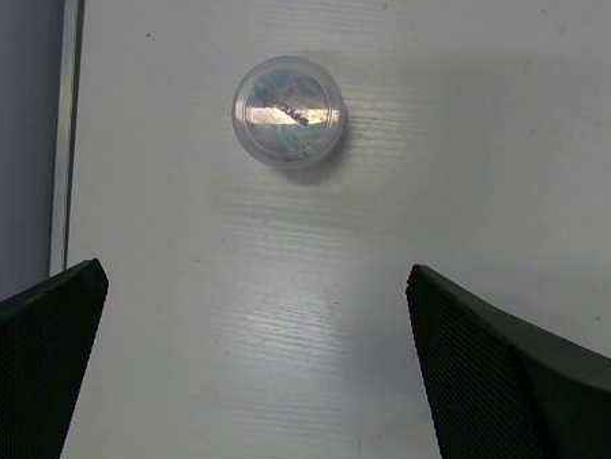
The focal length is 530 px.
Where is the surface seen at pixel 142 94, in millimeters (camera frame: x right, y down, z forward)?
(-107, -88, 340)

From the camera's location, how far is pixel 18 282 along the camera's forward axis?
36.4 centimetres

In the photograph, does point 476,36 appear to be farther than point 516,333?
Yes

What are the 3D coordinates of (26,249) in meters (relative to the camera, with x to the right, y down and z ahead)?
(-0.197, 0.015, 0.364)

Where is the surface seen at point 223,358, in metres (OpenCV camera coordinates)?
(-0.053, 0.083, 0.344)

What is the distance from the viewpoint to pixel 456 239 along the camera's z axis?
1.057 ft

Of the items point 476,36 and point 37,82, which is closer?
point 476,36

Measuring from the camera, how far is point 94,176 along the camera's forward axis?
347 mm

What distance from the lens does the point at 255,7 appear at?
32.8 centimetres

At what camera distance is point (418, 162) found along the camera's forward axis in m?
0.32

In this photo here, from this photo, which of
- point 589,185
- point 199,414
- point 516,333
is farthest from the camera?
point 199,414

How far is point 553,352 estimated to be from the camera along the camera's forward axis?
0.09m

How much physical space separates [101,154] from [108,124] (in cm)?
2.0

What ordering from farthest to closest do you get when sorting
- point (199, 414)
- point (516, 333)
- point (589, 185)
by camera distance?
point (199, 414) > point (589, 185) > point (516, 333)

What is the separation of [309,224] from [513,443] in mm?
250

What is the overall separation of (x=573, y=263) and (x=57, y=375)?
288 millimetres

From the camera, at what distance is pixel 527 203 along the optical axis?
1.037 feet

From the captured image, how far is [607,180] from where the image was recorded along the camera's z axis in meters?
0.31

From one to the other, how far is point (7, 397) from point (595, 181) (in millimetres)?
313

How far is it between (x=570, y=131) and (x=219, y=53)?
0.705 feet

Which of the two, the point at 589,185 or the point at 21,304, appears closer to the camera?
the point at 21,304

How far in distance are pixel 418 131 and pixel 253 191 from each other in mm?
107

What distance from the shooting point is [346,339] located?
0.33m
